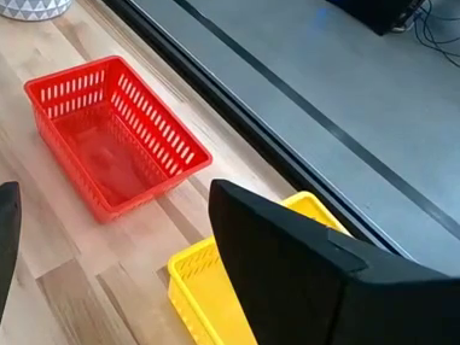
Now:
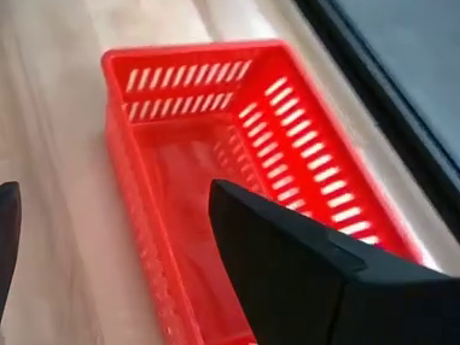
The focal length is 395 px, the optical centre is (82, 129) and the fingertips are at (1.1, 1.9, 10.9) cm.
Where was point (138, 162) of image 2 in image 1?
[61, 140]
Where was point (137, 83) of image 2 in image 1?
[46, 96]
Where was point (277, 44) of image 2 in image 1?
[115, 57]
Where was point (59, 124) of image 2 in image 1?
[10, 131]
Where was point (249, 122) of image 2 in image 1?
[116, 104]
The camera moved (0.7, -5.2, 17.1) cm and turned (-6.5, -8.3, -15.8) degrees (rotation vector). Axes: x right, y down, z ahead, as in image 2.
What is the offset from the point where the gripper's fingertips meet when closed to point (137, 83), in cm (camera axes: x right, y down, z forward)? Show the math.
Same point in image 1: (46, 96)
Lens distortion: small
Without the rotation = (46, 96) rotated by (6.5, 8.3, 15.8) degrees = (119, 50)
Shift in y = 50 - 83 = -33 px
Pixels from centre = 50 - 129 = -79 px
Depth = (focal length · move down - pixels from centre · move ahead) / shift = (395 · (-5.2) - (-79) · 17.1) / (-33) = (-2054 - (-1350.9)) / (-33) = -703.1 / (-33) = 21.3 cm
Right of the camera = (x - centre x) · depth / focal length = (137 - 82) · 21.3 / 395 = 3.0 cm
Down from the camera = (y - centre y) · depth / focal length = (83 - 129) · 21.3 / 395 = -2.5 cm
From the fingertips = (right, down, depth) - fingertips = (3.0, -2.5, 21.3) - (1.1, 1.9, 10.9) = (1.9, -4.4, 10.4) cm
If I closed now, would that point be between the fingertips? no
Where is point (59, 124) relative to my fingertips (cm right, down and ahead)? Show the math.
Same point in image 1: (10, 131)
Lens distortion: small
Without the rotation = (10, 131) rotated by (6.5, 8.3, 15.8) degrees = (75, 75)
Shift in y = 75 - 124 = -49 px
Pixels from centre = 75 - 129 = -54 px
Depth = (focal length · move down - pixels from centre · move ahead) / shift = (395 · (-5.2) - (-54) · 17.1) / (-49) = (-2054 - (-923.4)) / (-49) = -1130.6 / (-49) = 23.1 cm
Right of the camera = (x - centre x) · depth / focal length = (59 - 82) · 23.1 / 395 = -1.3 cm
Down from the camera = (y - centre y) · depth / focal length = (124 - 129) · 23.1 / 395 = -0.3 cm
From the fingertips = (right, down, depth) - fingertips = (-1.3, -0.3, 23.1) - (1.1, 1.9, 10.9) = (-2.4, -2.2, 12.2) cm
If I closed now, would that point be between the fingertips? no
